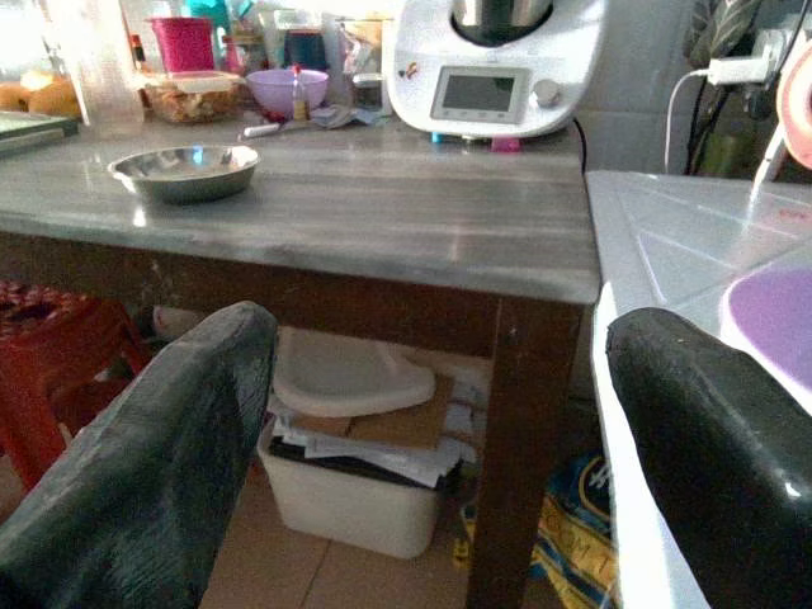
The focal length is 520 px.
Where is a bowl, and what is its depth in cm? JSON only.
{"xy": [272, 85], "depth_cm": 82.9}
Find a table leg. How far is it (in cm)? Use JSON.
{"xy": [537, 333], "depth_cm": 37.7}
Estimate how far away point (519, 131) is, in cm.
65.7
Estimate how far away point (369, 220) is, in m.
0.431
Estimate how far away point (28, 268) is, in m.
0.485
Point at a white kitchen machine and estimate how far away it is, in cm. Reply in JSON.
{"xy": [497, 69], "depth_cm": 68.6}
